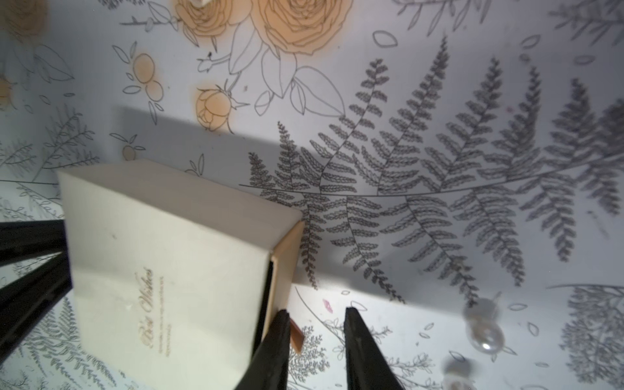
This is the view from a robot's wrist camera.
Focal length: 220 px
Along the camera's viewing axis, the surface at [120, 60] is 4.2 inches out.
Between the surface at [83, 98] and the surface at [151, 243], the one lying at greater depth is the surface at [83, 98].
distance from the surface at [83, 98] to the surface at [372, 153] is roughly 6.0 inches
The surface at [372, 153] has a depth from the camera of 3.6 inches.
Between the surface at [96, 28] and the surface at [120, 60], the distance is 0.7 inches.
